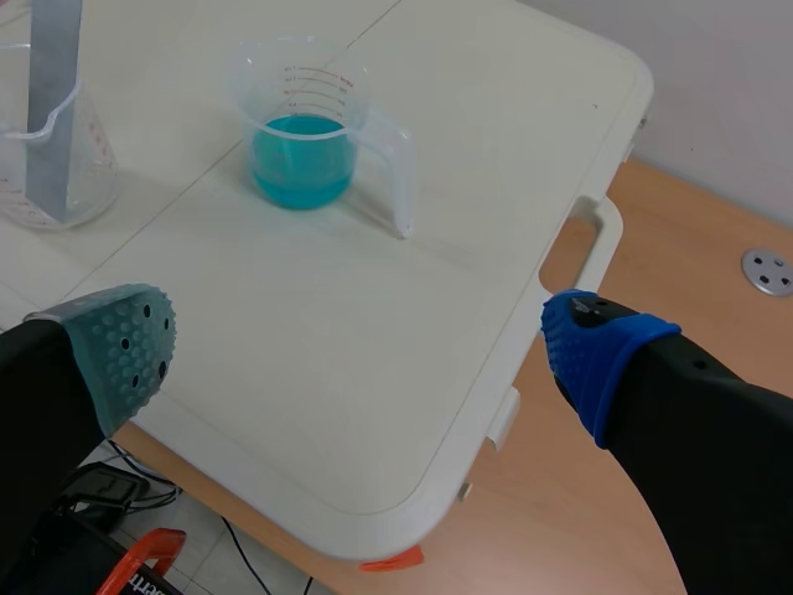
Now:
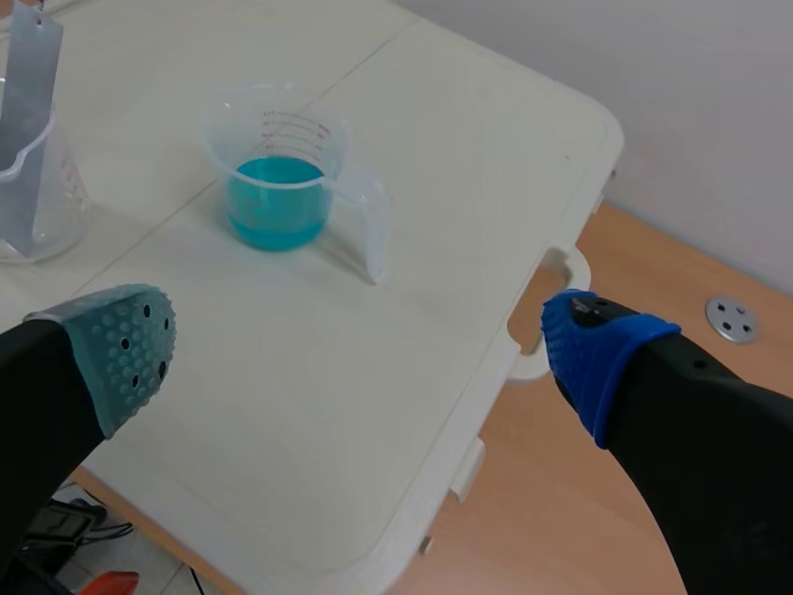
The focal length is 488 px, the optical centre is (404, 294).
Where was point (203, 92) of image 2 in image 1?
[222, 55]
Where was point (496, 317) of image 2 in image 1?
[526, 269]
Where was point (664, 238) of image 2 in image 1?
[697, 191]
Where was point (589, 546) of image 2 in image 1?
[623, 499]
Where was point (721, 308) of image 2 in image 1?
[758, 260]
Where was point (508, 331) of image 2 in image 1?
[540, 281]
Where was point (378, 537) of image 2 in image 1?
[416, 483]
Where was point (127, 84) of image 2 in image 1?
[146, 51]
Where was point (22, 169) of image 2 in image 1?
[54, 129]
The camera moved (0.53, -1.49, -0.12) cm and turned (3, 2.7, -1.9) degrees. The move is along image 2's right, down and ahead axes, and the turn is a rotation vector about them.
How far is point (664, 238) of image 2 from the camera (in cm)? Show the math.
Match in image 1: (697, 191)
Lens distortion: small
Corrected for the turn = (697, 191) rotated by (-3, -2.7, 1.9) degrees = (667, 229)
Shift in y = 229 − 238 = -9 px, too small to triangulate
Estimated depth ≈ 74.8 cm
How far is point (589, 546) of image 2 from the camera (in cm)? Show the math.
Match in image 1: (623, 499)
Lens distortion: small
Corrected for the turn = (623, 499) rotated by (-3, -2.7, 1.9) degrees = (593, 532)
Shift in y = 532 − 546 = -14 px
Pixels from centre = 532 − 294 = 238 px
Depth = (focal length × move down − pixels from centre × move ahead) ÷ shift = (488 × (-1.49) − 238 × (-0.12)) ÷ (-14) = (-727.12 − (-28.56)) ÷ (-14) = -698.56 ÷ (-14) = 49.9 cm
